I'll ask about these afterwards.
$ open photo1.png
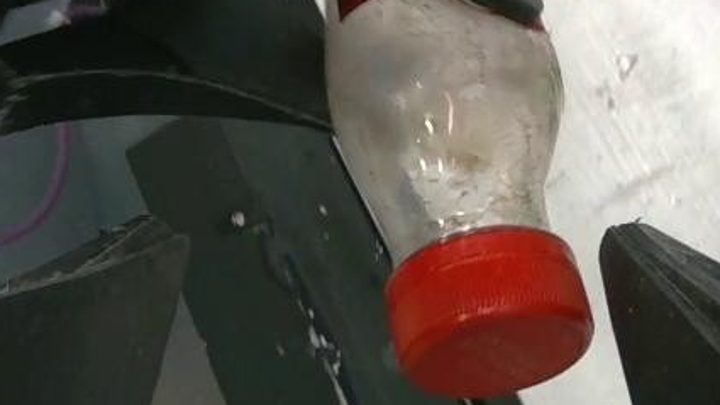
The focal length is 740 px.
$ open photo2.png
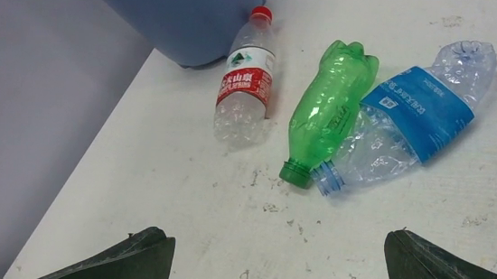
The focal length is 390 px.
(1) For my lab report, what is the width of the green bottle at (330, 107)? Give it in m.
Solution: 0.061
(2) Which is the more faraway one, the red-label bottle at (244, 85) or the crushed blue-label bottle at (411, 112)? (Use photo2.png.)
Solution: red-label bottle
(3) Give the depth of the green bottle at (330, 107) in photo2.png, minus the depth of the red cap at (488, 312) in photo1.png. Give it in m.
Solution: 0.264
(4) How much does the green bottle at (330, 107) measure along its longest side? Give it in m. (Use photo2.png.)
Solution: 0.159
